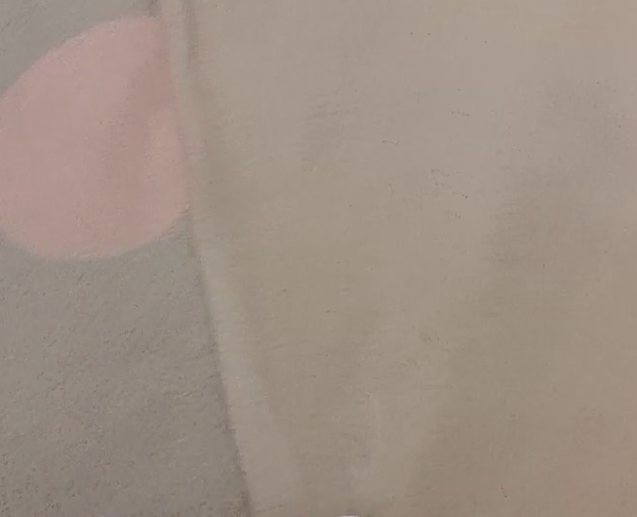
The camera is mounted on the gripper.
Pixel [179, 396] sits 16.4 centimeters from the camera.
A string stretched from the beige shirt near [572, 151] to pixel [195, 216] would measure 10.3 centimeters.
Pixel [267, 139] has a depth from the camera of 18.7 centimeters.
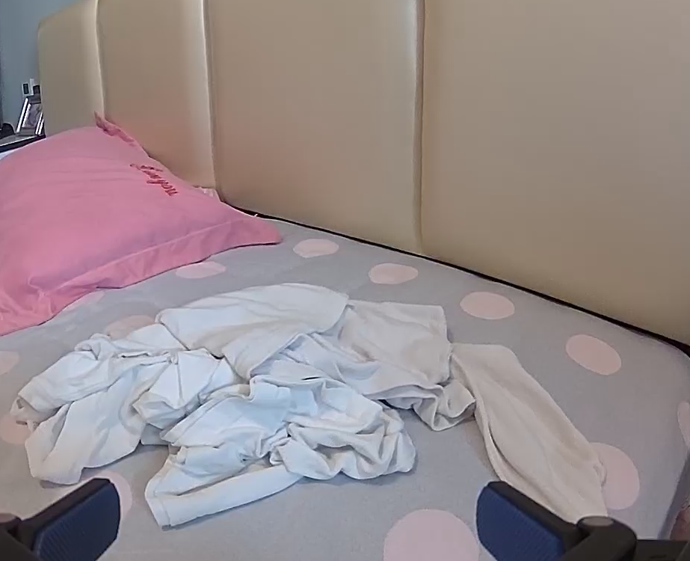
The pink pillow near [94, 230] sits 77.1 centimeters from the camera.
A string stretched from pixel [602, 196] to the pink pillow near [94, 230] would measure 69.6 centimeters.
The cream padded headboard near [460, 95] has a depth from the camera of 71.1 centimeters.
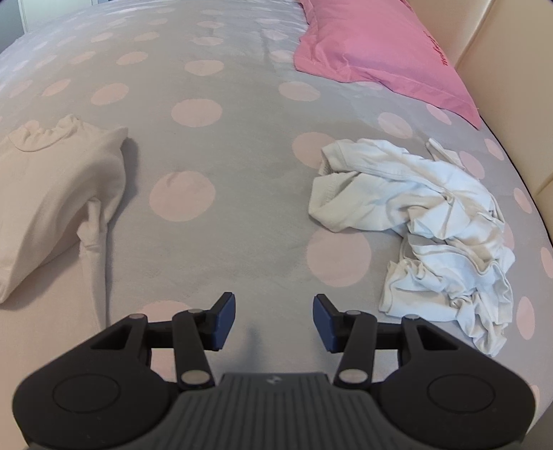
The pink pillow near [373, 48] sits 46.4 centimeters from the camera.
A string stretched from the pink pillow near [373, 48] to pixel [329, 117] would measure 25.9 centimeters.
The crumpled white garment near [420, 224] has a depth from the camera of 24.2 centimeters.
